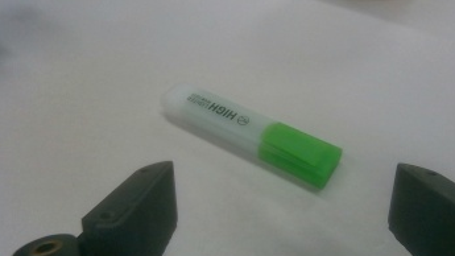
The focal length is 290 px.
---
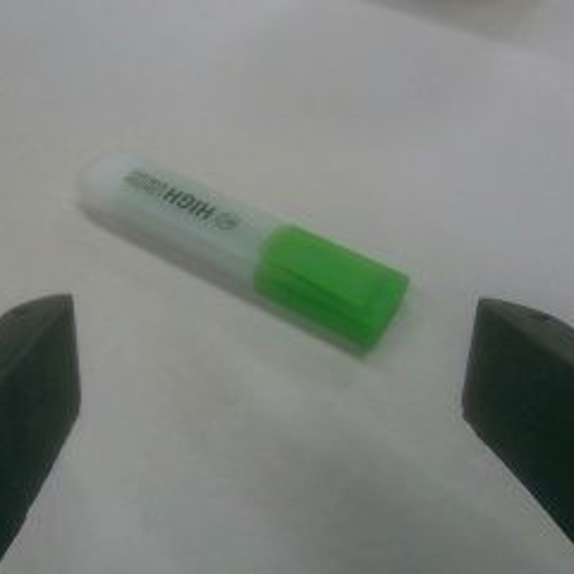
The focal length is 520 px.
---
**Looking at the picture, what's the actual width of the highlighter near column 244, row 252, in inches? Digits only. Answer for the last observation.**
0.9

